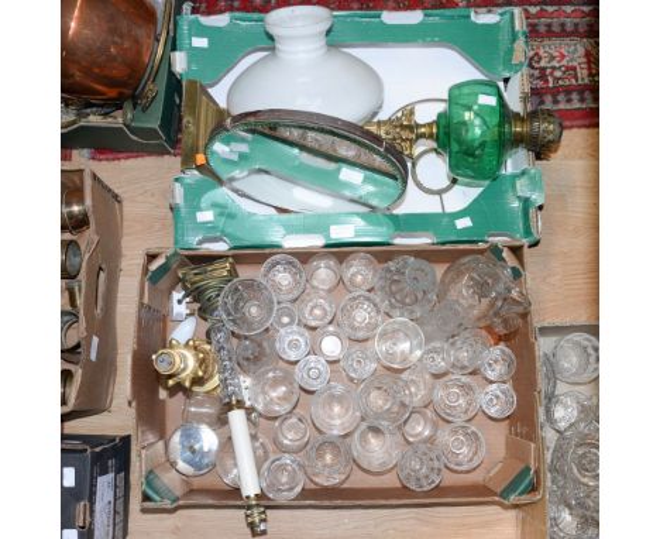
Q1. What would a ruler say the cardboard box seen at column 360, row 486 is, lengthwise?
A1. 0.59 m

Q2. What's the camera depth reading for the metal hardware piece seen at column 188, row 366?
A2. 1.57 m

